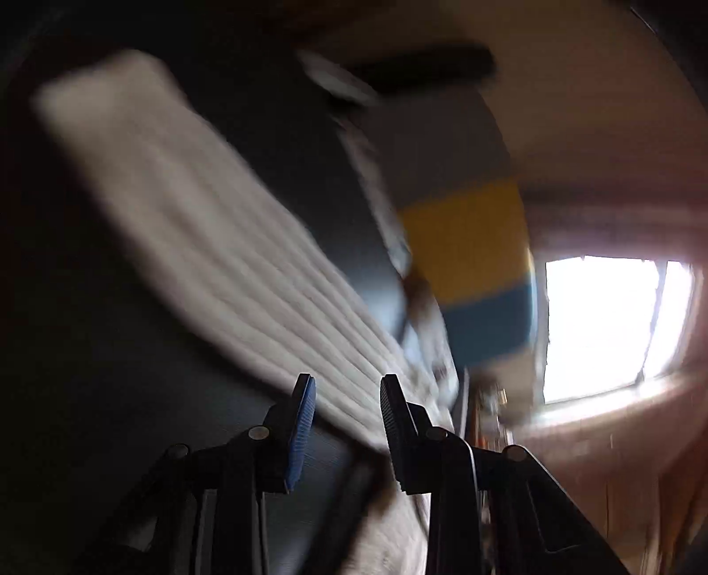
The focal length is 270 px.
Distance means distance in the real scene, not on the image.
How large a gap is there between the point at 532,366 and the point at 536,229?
0.893 meters

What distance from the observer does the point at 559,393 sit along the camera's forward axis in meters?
1.400

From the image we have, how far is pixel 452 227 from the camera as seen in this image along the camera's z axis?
0.800m

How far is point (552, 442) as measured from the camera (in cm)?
127.9

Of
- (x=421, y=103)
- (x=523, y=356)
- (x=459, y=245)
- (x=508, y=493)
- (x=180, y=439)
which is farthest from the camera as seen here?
(x=523, y=356)

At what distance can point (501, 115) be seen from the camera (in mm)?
667

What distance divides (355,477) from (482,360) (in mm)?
1016

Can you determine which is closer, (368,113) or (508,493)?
(508,493)

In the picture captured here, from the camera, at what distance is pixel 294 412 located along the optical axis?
8.8 cm

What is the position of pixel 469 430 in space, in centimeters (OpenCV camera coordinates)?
(63.7, 63.0, 123.0)

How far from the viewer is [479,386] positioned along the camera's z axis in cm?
142.9

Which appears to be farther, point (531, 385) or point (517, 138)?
point (531, 385)

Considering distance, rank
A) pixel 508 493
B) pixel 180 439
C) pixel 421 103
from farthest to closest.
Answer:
pixel 421 103, pixel 180 439, pixel 508 493

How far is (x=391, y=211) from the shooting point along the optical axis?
0.721 metres

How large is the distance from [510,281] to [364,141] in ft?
2.240

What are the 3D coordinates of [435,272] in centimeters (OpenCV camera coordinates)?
(29.8, -12.6, 88.8)

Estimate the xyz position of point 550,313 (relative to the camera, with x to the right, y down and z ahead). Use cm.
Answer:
(108.8, 2.1, 117.1)

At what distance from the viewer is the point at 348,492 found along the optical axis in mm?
213

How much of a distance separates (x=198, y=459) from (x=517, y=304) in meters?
1.094

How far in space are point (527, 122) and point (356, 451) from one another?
1098 mm

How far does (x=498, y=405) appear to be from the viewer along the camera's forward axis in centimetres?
140.1

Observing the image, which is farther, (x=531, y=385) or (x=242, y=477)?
(x=531, y=385)

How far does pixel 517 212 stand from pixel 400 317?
2.154 feet
